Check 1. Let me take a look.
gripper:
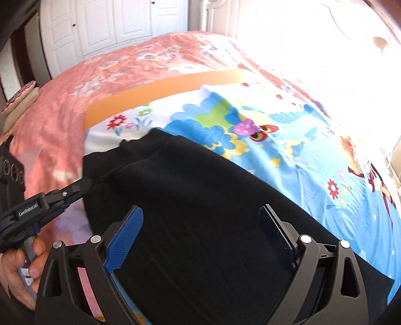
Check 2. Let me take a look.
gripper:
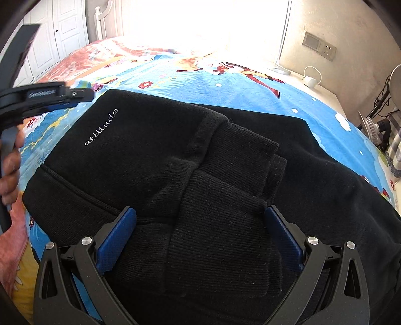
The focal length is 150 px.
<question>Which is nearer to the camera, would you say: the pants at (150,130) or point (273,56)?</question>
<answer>pants at (150,130)</answer>
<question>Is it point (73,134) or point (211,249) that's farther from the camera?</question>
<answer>point (73,134)</answer>
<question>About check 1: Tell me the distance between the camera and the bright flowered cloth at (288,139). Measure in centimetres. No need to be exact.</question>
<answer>27</answer>
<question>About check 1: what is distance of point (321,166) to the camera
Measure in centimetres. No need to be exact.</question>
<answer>22</answer>
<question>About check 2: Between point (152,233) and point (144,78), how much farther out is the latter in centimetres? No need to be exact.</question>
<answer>21</answer>
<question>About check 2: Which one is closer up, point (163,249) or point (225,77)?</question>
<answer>point (163,249)</answer>
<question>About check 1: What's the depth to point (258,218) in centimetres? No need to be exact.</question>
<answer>15</answer>
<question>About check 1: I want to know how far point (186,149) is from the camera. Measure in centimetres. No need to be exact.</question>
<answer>19</answer>
